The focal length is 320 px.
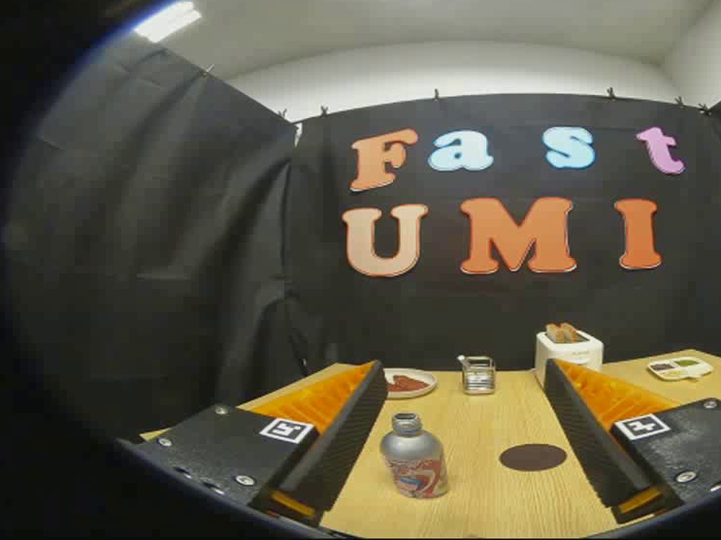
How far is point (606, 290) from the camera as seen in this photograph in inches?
27.09

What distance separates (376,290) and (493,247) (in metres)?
0.38

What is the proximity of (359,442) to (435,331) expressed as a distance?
0.83 meters

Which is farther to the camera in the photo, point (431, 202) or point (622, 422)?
point (431, 202)

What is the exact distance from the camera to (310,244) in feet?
3.59

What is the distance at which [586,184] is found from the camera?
72.1 centimetres

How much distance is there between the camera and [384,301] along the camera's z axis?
972 mm

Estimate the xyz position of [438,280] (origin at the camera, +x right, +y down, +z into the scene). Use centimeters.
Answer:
(22.3, 3.6, 90.1)

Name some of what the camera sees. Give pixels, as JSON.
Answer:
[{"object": "tray", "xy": [679, 368]}, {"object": "cup", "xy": [477, 374]}, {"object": "bench", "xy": [495, 504]}, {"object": "bottle", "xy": [413, 458]}, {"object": "dark round coaster", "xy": [533, 458]}, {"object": "plate", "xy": [409, 382]}]

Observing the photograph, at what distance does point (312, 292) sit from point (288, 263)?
15.4 centimetres

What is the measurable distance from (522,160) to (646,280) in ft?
1.87

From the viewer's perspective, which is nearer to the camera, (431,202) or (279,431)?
(279,431)

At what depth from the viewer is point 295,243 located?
1119 mm

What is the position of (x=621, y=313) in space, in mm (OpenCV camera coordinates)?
(717, 158, 665)

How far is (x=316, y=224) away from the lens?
3.567 ft

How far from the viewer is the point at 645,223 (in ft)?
2.08

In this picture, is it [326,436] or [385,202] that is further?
[385,202]

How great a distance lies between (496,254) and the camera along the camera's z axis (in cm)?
83.1
